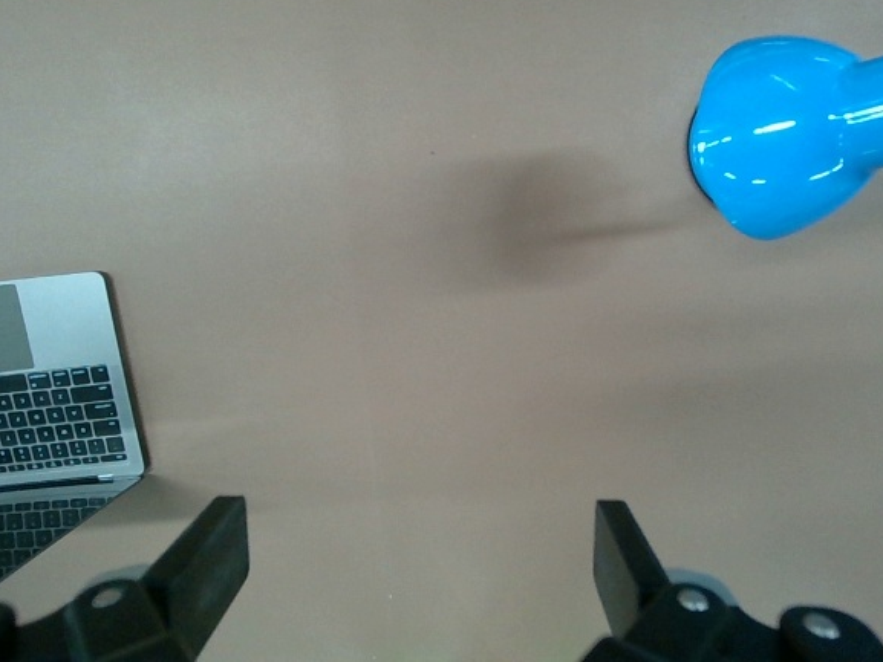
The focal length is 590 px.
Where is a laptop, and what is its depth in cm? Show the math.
Location: (58, 447)
Edge pixels: (60, 275), (60, 535)
Apparent size = 535 - 275 = 260 px
True size ≈ 23.8 cm
Depth = focal length × true size / apparent size = 590 × 23.8 / 260 = 54.0 cm
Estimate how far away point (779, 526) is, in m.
0.626
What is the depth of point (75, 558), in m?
0.621
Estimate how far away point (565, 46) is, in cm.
54.5
